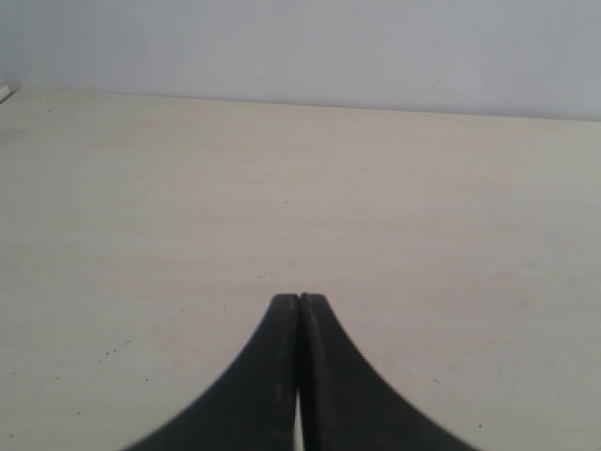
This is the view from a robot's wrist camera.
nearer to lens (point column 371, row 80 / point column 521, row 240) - Point column 521, row 240
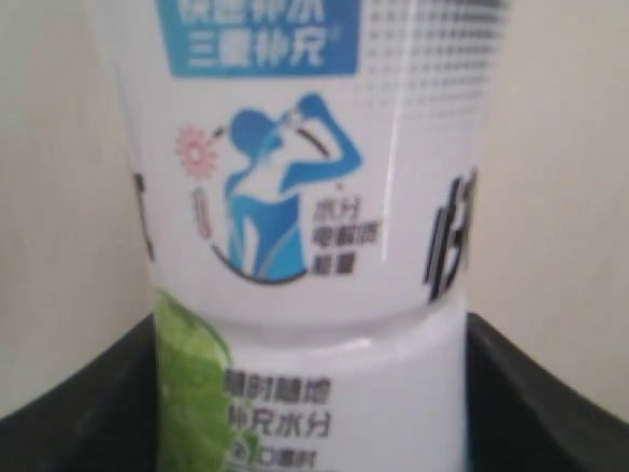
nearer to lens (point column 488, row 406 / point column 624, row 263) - Point column 488, row 406
